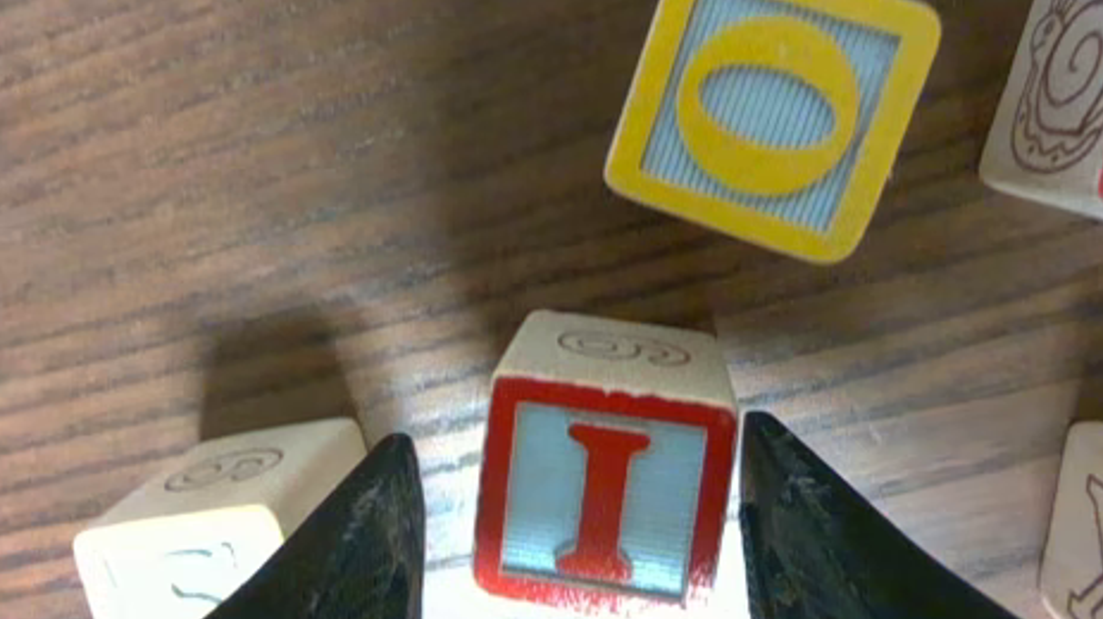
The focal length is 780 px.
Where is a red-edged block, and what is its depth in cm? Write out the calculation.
Pixel: (615, 420)
Edges: (484, 449), (727, 483)
Span in pixels = √((727 − 484)² + (483 − 449)²) = 245 px
Real span ≈ 2.9 cm
Distance from the camera = focal length × real span / span in pixels = 780 × 2.9 / 245 = 9.2 cm
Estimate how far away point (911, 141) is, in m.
0.113
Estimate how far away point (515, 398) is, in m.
0.092
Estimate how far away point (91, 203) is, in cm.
12.9
